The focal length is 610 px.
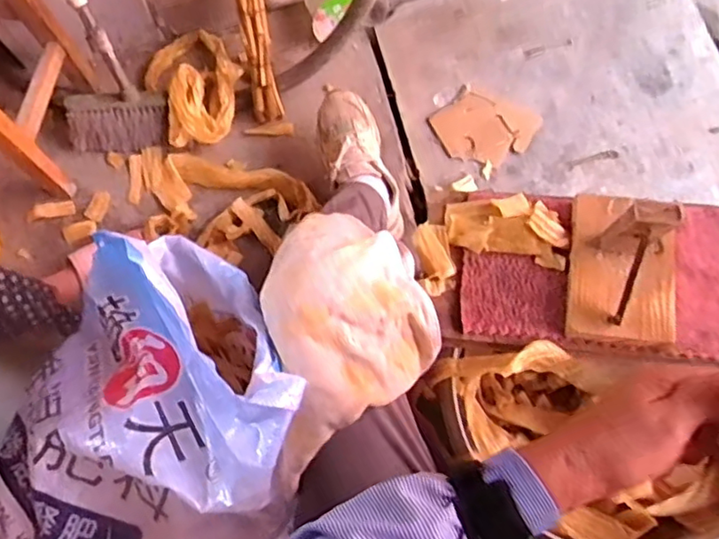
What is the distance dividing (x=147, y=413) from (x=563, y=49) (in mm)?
862

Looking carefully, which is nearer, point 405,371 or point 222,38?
point 405,371

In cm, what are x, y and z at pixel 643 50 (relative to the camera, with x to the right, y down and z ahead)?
(46.6, -35.9, 100.5)

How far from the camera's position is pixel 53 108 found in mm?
1012

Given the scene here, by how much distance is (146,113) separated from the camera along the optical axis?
0.979 meters

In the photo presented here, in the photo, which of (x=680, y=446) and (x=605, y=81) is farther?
(x=605, y=81)

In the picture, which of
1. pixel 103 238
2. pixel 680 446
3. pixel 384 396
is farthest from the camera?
pixel 103 238

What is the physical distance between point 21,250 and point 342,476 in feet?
2.330

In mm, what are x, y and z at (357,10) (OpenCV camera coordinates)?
(-3, -381, 892)

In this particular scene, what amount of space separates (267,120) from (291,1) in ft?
0.773

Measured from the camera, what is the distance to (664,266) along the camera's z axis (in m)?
0.568

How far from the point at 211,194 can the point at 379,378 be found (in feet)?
1.846

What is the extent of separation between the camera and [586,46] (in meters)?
0.999

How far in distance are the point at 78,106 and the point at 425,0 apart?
61.0 centimetres

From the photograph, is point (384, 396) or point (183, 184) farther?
point (183, 184)

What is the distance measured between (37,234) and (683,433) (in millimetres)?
952

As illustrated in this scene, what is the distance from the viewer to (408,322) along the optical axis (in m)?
0.549

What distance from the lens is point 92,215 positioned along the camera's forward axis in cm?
99.0

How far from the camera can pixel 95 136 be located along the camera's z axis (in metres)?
0.991

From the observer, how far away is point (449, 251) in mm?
609

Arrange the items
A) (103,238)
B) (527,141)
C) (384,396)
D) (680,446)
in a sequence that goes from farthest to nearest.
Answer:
1. (527,141)
2. (103,238)
3. (384,396)
4. (680,446)

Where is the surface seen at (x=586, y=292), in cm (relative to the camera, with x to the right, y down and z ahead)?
(21.2, 2.1, 56.9)

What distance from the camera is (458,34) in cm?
104.1
